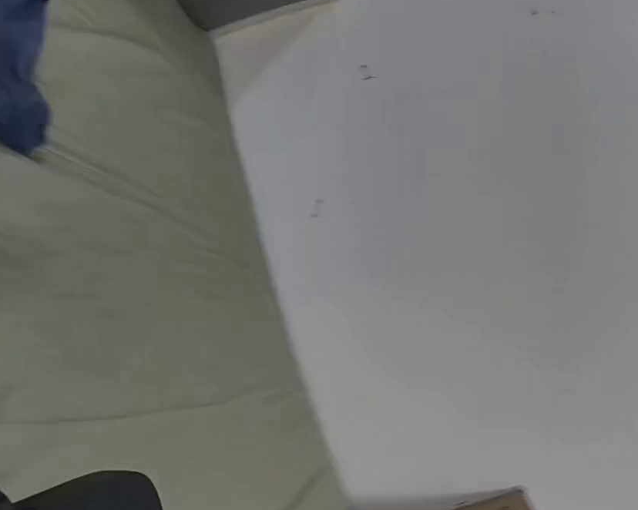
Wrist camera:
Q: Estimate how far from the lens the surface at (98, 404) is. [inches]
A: 13.7 in
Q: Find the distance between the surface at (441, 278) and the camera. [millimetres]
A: 1099 mm
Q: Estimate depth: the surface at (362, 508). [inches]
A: 44.0 in
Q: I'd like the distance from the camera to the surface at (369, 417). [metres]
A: 1.119 m
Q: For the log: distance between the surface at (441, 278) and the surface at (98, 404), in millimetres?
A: 913 mm
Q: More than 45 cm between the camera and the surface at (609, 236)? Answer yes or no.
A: yes
